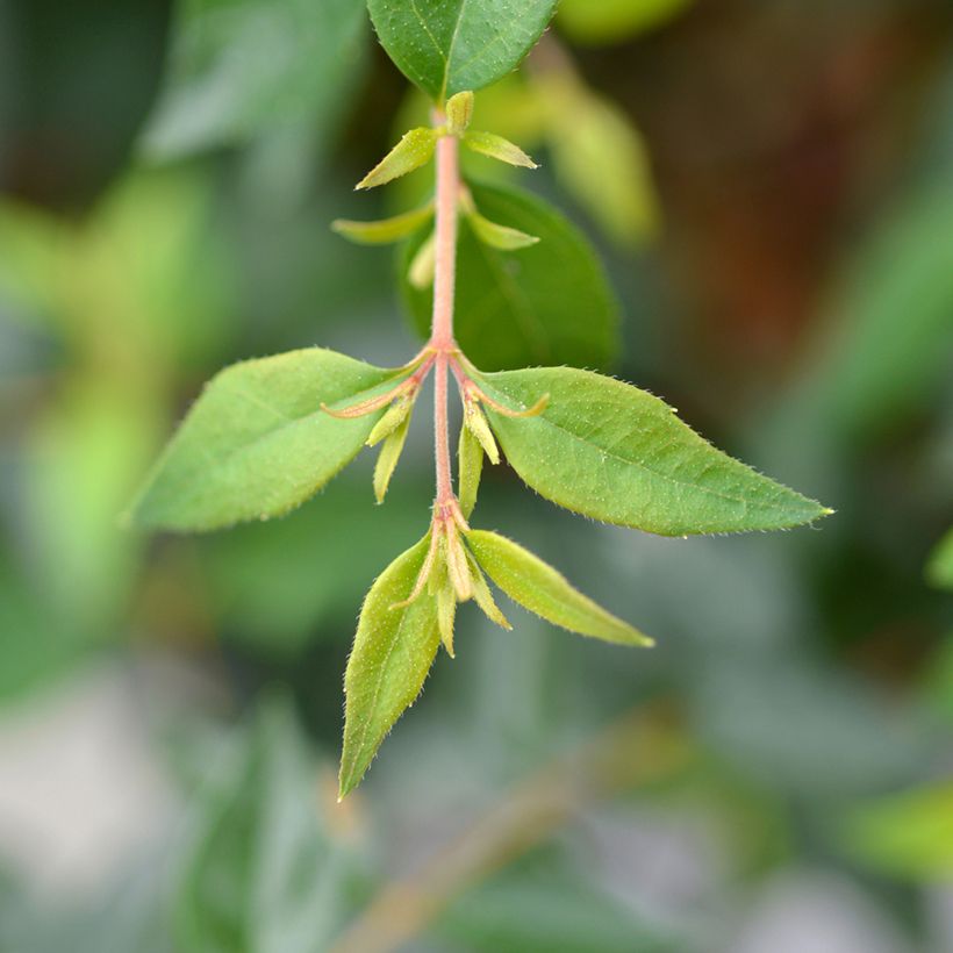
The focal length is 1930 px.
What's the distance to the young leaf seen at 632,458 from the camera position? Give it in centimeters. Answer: Maybe 14.6 centimeters.
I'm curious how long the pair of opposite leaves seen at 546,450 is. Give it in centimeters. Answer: 5.2 centimeters end to end.
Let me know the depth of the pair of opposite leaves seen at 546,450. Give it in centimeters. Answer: Around 14.9 centimeters.
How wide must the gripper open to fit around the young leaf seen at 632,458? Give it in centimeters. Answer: Probably around 1.0 centimeters.
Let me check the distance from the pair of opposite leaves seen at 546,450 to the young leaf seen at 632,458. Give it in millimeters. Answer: roughly 7 millimeters
